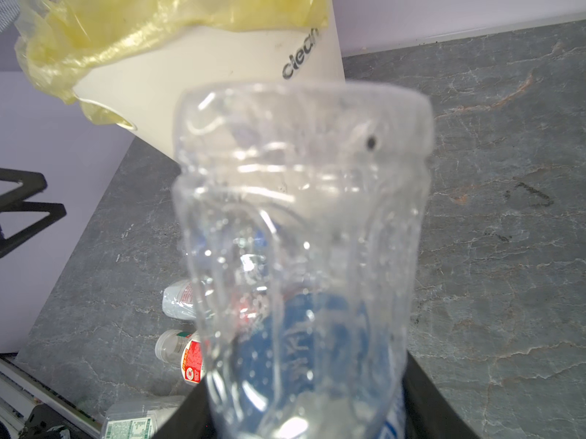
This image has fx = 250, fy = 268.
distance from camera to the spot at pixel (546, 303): 25 cm
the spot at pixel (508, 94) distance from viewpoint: 34 cm
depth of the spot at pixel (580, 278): 24 cm
